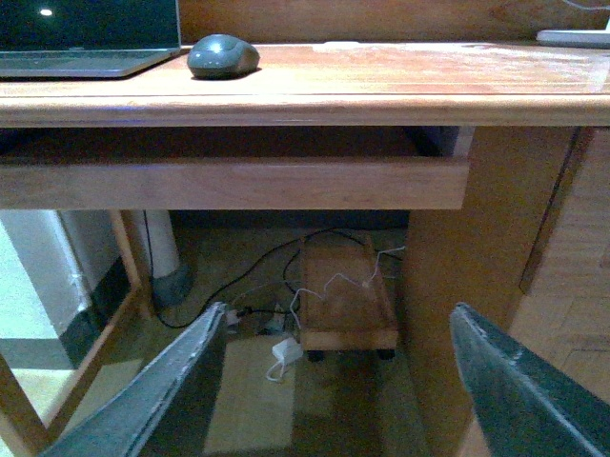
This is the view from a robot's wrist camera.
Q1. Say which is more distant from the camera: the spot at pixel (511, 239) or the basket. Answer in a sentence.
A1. The camera can't see the basket from here.

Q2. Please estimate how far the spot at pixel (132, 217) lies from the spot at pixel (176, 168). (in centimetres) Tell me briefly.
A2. About 72.5 centimeters apart.

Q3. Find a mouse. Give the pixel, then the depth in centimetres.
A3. (224, 56), 37.8 centimeters

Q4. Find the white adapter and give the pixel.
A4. (284, 351)

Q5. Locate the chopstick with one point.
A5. I can't see the chopstick here.

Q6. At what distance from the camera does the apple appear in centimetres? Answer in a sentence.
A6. I don't see an apple.

